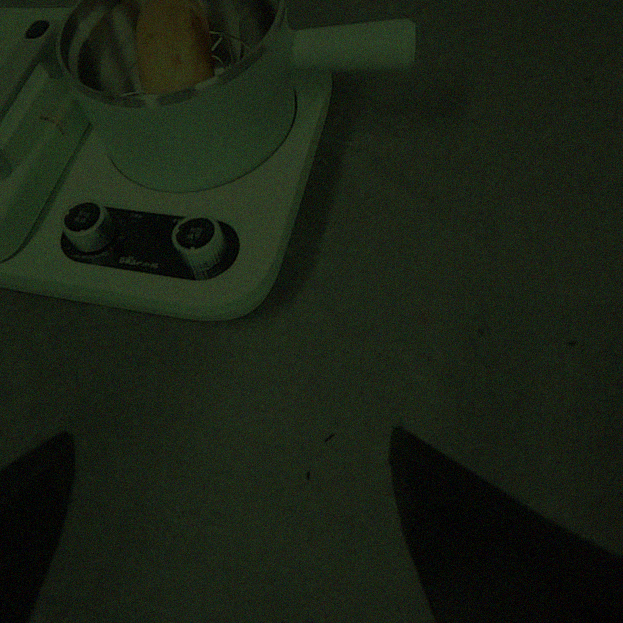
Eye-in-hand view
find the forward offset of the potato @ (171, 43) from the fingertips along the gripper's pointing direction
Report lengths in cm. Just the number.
31.8
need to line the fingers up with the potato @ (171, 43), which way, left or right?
left
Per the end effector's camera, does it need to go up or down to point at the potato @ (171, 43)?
up
